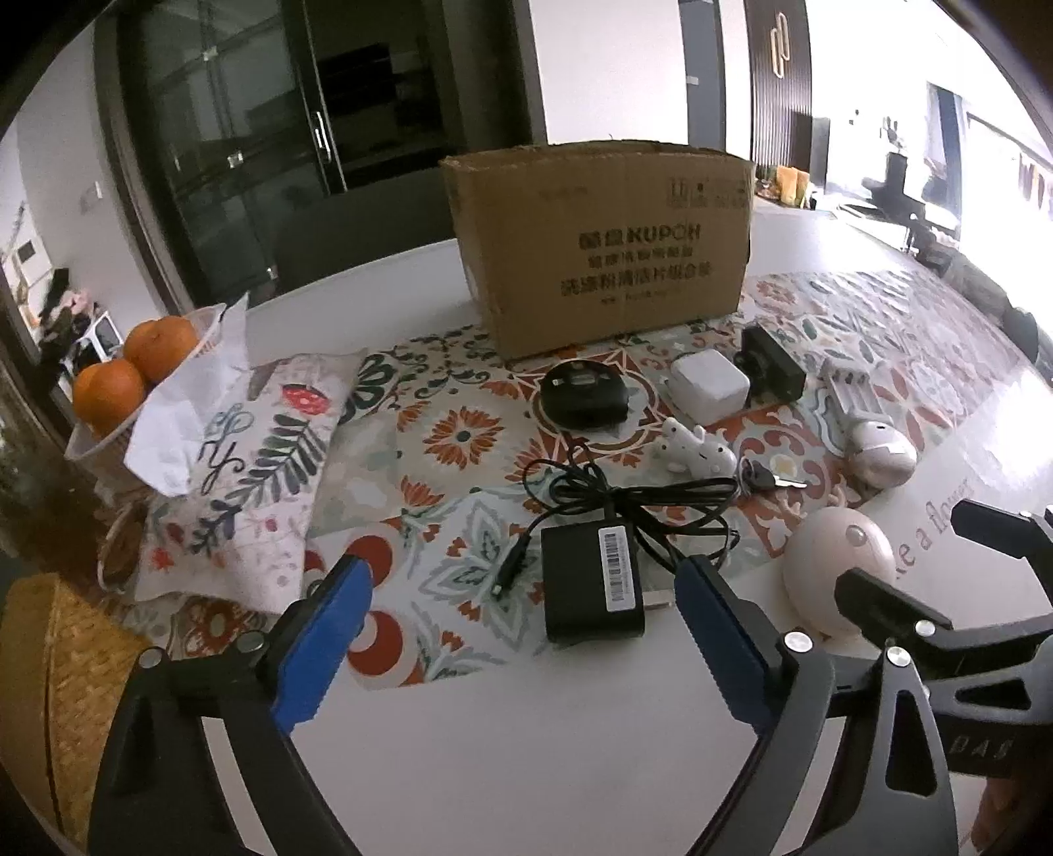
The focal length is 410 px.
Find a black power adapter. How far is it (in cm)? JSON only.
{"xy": [593, 598], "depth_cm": 15.6}
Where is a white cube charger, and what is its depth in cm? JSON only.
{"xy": [707, 384], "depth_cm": 23.4}
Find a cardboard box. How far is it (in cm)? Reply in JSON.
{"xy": [583, 241], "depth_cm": 24.8}
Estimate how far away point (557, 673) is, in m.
0.162
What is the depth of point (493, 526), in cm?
21.8
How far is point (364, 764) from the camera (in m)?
0.134
